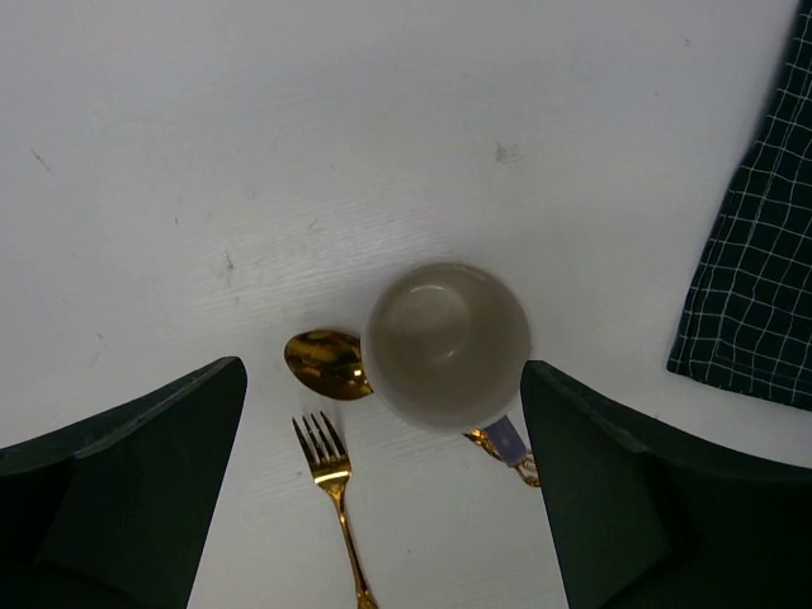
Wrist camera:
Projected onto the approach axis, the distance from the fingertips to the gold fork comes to 5 cm.
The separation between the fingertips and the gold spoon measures 15 cm.
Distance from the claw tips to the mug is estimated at 16 cm.
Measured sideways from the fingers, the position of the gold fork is 4 cm to the left.
